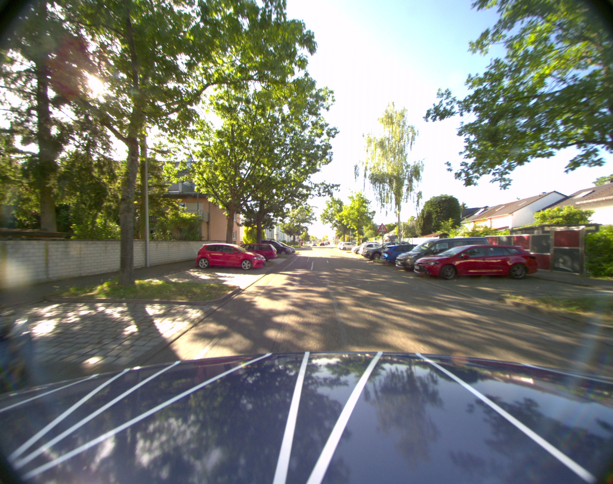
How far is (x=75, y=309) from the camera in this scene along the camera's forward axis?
536 cm

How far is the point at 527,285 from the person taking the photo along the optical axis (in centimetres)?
852

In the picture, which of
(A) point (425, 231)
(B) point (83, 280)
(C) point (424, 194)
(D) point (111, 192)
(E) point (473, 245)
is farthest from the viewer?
(A) point (425, 231)

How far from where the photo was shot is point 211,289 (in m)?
7.50

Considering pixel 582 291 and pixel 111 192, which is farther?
pixel 111 192

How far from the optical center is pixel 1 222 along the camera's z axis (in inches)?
562

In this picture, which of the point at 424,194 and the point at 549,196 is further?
the point at 549,196

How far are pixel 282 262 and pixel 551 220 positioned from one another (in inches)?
1018

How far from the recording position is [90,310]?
5.31 meters

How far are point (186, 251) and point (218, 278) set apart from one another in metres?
6.85

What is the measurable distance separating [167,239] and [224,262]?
4533mm

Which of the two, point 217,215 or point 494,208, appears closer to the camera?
point 217,215

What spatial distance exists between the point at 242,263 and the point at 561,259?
15.4 metres

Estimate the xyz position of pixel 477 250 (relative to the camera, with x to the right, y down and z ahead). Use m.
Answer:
(7.22, 0.26, 9.17)

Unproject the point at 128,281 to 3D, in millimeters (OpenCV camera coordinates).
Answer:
(-5484, 1133, 6575)

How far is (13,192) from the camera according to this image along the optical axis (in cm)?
903

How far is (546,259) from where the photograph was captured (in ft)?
34.2

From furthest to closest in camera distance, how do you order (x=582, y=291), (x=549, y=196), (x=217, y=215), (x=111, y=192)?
(x=549, y=196) → (x=217, y=215) → (x=111, y=192) → (x=582, y=291)

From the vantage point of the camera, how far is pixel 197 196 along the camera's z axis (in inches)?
877

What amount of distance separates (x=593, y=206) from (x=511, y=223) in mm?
7870

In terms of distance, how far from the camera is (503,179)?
5.87 metres

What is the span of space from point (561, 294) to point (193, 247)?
1901 centimetres

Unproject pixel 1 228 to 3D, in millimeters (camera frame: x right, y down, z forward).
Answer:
(-20232, -1074, 14240)
